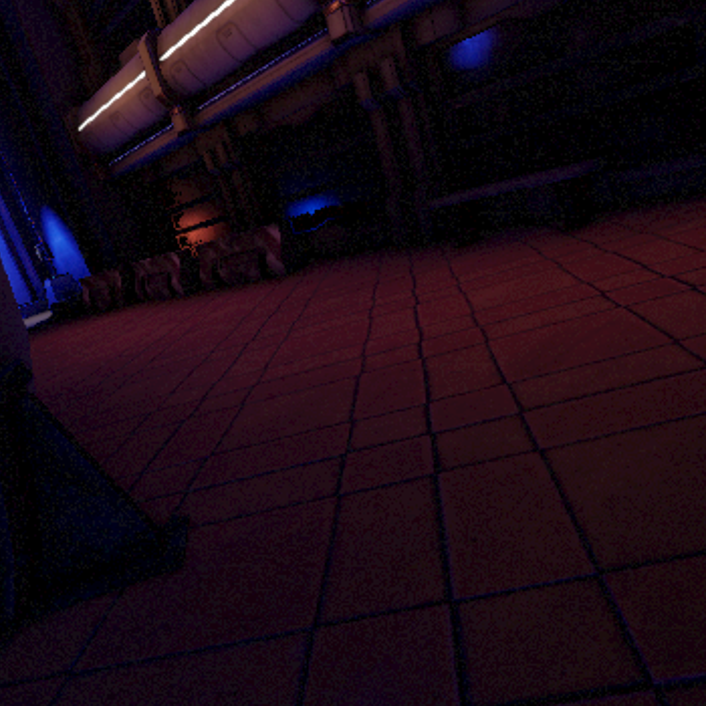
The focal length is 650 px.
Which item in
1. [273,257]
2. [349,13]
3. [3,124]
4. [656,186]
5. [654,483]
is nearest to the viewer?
[654,483]

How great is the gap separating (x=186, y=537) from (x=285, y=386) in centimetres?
206

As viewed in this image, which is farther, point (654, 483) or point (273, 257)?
point (273, 257)

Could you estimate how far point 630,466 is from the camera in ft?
7.76

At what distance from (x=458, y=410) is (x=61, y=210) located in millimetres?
19762

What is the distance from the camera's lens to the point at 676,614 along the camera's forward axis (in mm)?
1612

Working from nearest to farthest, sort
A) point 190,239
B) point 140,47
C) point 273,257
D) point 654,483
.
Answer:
point 654,483 → point 273,257 → point 140,47 → point 190,239

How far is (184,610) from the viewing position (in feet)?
7.43

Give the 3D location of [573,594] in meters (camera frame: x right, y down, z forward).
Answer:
(0.63, 0.70, 1.79)

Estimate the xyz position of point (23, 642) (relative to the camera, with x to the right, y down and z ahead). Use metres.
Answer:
(-1.28, 1.12, 2.36)

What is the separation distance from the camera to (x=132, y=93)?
13843 millimetres

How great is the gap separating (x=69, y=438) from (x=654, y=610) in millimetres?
2216

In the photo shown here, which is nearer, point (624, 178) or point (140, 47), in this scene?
point (624, 178)

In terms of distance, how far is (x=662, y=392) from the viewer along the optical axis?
2894mm

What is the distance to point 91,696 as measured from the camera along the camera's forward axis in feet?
6.33

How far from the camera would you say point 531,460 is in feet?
8.60

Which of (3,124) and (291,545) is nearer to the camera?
(291,545)

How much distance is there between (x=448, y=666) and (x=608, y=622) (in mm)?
439

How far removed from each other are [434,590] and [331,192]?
1108 cm

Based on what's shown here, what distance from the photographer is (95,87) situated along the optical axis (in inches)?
658

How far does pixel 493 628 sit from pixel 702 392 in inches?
64.1

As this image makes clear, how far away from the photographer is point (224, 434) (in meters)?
4.09

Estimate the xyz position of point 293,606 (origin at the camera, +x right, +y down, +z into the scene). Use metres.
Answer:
(-0.20, 0.87, 2.10)
